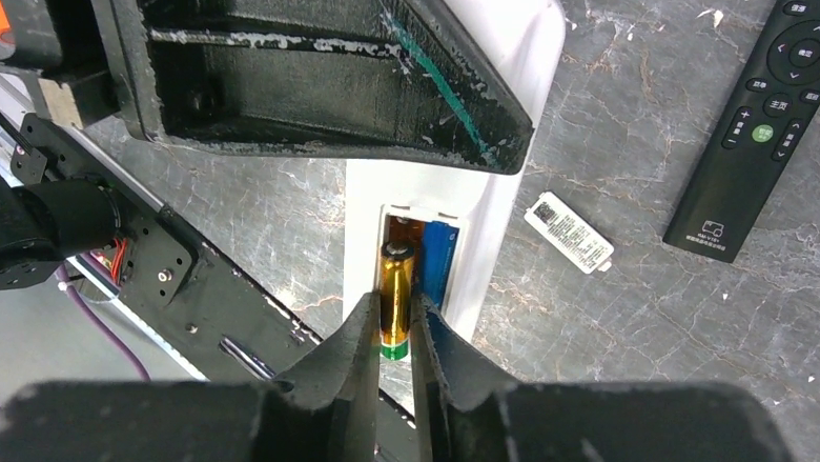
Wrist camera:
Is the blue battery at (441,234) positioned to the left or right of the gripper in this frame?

Right

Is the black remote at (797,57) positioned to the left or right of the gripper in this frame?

Right

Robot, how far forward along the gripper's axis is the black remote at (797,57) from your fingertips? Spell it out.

Thirteen centimetres

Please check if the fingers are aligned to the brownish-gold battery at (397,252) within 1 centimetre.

Nope

